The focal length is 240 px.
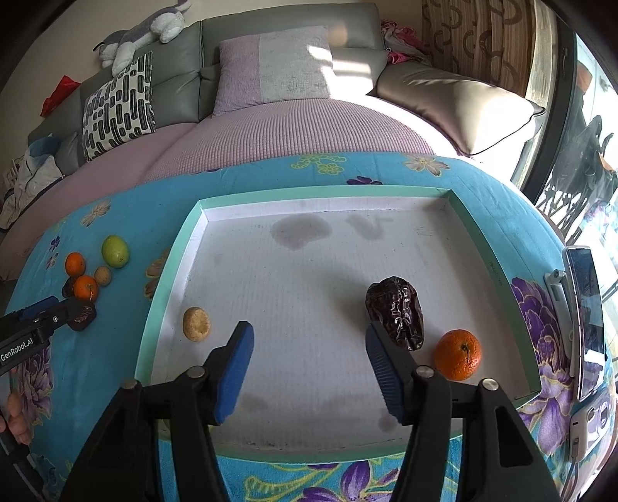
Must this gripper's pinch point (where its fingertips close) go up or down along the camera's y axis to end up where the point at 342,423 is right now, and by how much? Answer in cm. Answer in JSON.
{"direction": "down", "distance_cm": 6.8}

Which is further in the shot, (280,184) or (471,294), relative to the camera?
(280,184)

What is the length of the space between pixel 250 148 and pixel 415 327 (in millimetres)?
409

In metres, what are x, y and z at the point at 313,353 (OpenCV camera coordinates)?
(0.004, 0.063, 0.162)

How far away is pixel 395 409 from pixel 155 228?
1.082 feet

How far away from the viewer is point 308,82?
1.820 ft

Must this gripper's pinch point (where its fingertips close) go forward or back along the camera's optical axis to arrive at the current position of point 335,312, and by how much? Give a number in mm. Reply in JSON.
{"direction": "forward", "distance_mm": 52}

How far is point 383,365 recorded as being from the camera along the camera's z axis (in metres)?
0.083

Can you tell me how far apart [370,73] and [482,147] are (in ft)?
1.907

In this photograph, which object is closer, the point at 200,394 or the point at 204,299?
the point at 200,394

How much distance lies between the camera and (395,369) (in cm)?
7.4

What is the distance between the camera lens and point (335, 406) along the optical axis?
138 mm

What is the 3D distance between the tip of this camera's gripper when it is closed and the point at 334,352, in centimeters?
4.5

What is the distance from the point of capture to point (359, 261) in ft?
0.691

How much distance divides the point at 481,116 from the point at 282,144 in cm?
45.2

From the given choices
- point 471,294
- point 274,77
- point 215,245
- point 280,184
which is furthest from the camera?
point 274,77

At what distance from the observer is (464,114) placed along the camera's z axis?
36.6 cm

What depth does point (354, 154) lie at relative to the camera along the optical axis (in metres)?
0.346

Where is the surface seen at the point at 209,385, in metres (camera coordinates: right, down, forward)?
(-0.034, 0.041, 0.069)

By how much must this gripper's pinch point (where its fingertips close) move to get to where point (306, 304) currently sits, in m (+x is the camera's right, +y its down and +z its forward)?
(-0.002, -0.006, 0.058)

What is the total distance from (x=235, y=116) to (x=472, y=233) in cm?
63.4

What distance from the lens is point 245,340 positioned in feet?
0.325

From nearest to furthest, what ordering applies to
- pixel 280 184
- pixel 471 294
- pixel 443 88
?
pixel 471 294
pixel 280 184
pixel 443 88

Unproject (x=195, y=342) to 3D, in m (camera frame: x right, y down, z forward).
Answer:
(-0.091, 0.063, 0.170)

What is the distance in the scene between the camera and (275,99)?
1.914 ft

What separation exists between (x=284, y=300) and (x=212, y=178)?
0.818 ft

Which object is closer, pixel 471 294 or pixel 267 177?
pixel 471 294
